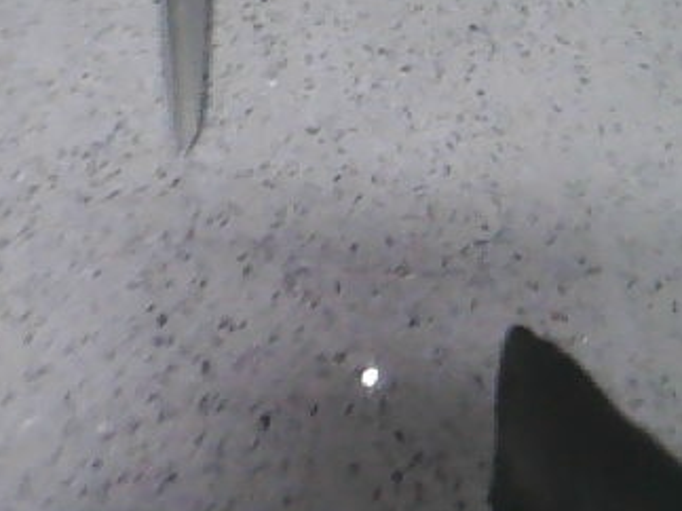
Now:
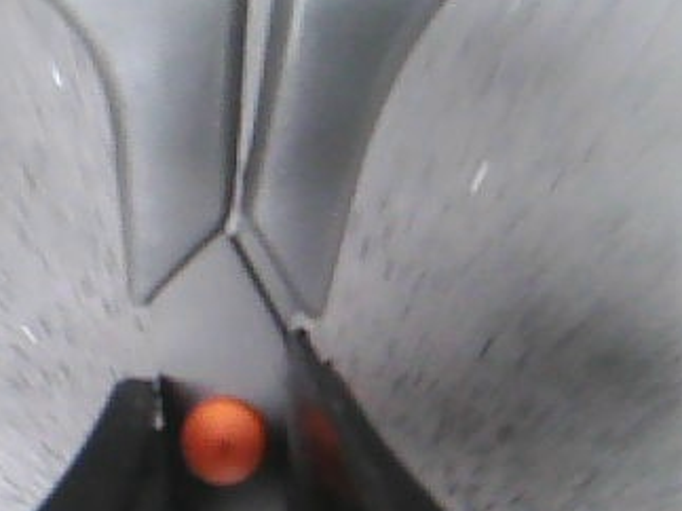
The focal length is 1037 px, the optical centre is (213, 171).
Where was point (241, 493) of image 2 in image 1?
moved
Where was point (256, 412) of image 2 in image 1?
moved
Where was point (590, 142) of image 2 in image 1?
out of view
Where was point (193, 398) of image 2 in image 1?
moved
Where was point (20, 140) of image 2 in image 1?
out of view
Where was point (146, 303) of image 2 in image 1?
moved
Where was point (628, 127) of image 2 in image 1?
out of view
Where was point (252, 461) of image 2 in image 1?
moved
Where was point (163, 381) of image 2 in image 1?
on the gripper
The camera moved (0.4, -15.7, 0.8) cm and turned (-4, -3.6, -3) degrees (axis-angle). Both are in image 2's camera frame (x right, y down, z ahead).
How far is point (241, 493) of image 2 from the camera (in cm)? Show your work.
In image 1: it moved, so can't triangulate
Depth ≈ 10.9 cm
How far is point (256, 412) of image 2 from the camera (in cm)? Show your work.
In image 1: it moved, so can't triangulate
Depth ≈ 11.1 cm
